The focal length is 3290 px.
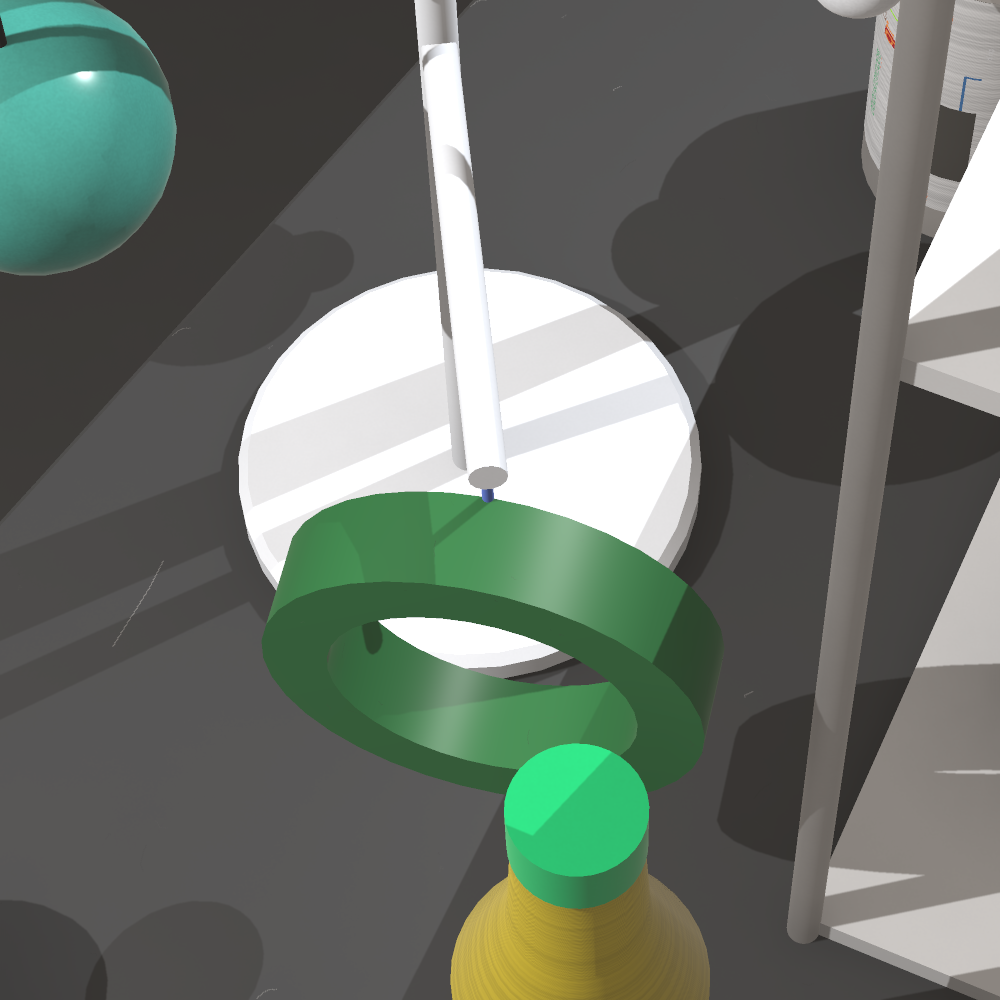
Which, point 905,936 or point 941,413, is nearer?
point 905,936

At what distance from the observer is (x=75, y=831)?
0.931m

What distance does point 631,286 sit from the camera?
101.7cm

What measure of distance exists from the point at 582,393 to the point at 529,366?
1.9 cm

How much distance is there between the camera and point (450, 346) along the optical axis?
911 mm

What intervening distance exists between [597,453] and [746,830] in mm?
123

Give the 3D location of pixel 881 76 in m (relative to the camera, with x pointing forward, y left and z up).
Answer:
(0.983, -0.114, 0.127)

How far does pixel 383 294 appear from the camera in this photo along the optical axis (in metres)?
1.001

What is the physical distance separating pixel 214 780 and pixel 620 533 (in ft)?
0.451

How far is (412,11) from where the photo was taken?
2.069 meters

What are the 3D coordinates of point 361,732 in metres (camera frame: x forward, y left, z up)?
(0.816, 0.034, -0.058)

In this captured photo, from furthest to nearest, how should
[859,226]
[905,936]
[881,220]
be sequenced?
[859,226] → [905,936] → [881,220]

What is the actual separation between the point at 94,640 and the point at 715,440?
19.5cm

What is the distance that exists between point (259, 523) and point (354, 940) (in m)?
0.129

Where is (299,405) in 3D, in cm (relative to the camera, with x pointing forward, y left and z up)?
(98.2, 6.0, 2.8)

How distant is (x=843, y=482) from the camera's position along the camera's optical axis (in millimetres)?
692

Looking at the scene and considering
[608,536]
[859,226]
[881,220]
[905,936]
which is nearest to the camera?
[881,220]

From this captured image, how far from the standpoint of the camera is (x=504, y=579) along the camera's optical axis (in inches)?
29.03

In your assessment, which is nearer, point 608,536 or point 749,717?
point 608,536

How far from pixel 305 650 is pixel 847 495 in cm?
15.4

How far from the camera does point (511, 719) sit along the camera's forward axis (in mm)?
821

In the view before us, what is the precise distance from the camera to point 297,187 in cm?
200.5
